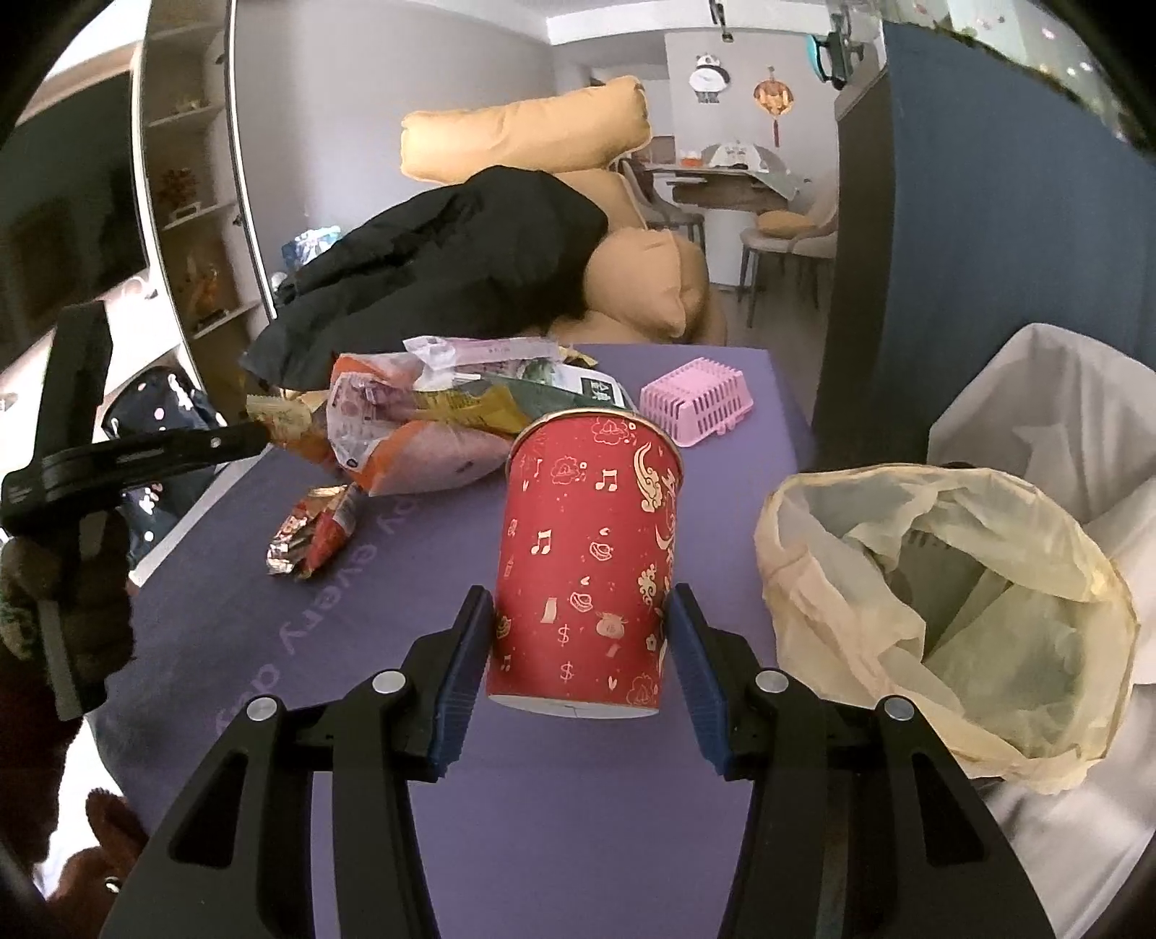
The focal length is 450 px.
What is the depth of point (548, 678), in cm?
10.2
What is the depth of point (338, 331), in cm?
52.5
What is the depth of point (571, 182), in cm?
84.0
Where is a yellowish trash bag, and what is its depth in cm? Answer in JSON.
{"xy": [947, 600], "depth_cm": 24.7}
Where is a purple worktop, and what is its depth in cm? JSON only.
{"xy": [579, 795], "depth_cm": 14.1}
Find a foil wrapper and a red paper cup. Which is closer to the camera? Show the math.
Foil wrapper: pixel (318, 531), depth ≈ 25.3 cm
Red paper cup: pixel (589, 560), depth ≈ 11.3 cm
Comparison: 11.3 < 25.3
Answer: red paper cup
